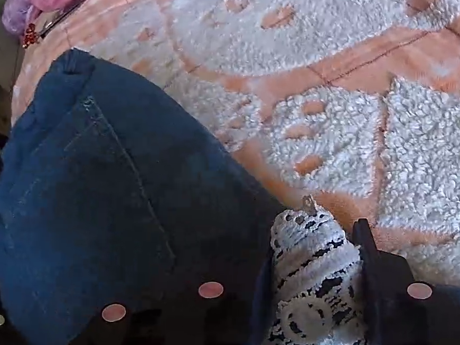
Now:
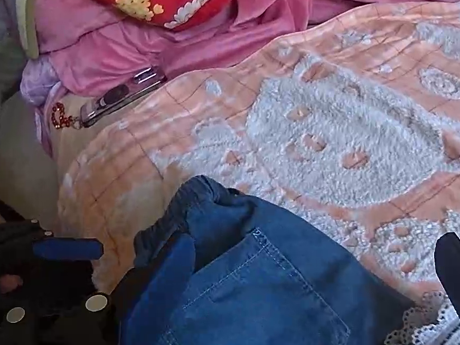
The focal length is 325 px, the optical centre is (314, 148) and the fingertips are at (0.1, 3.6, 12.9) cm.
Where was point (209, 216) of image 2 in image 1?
[54, 90]
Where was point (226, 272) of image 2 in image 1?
[54, 156]
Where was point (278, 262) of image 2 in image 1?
[107, 141]
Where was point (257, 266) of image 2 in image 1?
[84, 146]
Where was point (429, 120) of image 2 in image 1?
out of view
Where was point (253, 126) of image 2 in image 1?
out of view
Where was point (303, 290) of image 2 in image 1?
[129, 183]
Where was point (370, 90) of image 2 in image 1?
out of view
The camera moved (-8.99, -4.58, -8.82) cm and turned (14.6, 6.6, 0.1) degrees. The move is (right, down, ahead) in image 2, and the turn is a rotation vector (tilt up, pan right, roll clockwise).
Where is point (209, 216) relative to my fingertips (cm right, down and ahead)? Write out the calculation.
Match in image 1: (54, 90)
Lens distortion: too large to triangulate
Estimated depth ≈ 20.9 cm
Right of the camera ≈ -7.1 cm
Down from the camera ≈ 4.6 cm
From the fingertips = (right, down, depth) − fingertips = (-7.1, 4.6, 20.9) − (0.1, 3.6, 12.9) = (-7.2, 1.0, 8.0) cm
Is that point where the fingertips would close? no
